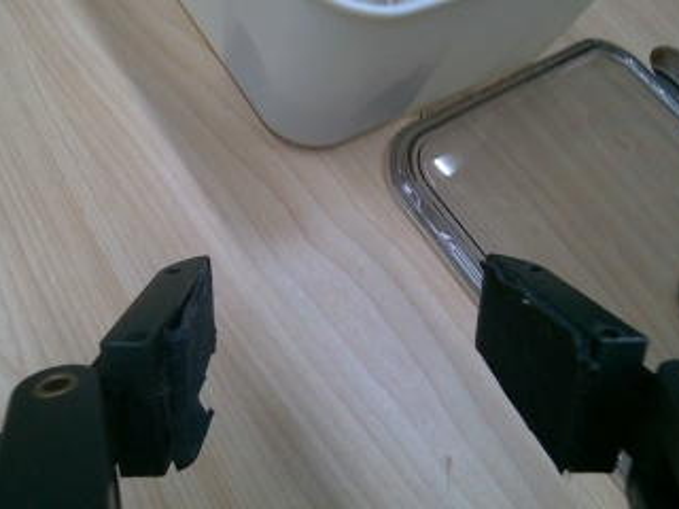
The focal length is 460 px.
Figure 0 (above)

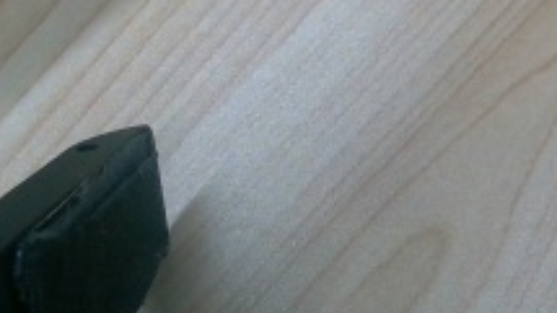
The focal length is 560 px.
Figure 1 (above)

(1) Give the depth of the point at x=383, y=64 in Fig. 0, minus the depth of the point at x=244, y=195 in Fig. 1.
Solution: 53 millimetres
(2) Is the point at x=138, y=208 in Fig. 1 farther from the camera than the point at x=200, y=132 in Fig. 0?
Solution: Nope
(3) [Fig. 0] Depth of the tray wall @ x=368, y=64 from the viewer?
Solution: 153 millimetres
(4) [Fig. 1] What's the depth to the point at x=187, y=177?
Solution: 107 millimetres
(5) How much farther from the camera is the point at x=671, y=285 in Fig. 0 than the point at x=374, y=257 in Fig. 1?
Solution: 135 millimetres
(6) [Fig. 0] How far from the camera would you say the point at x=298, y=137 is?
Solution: 188 millimetres
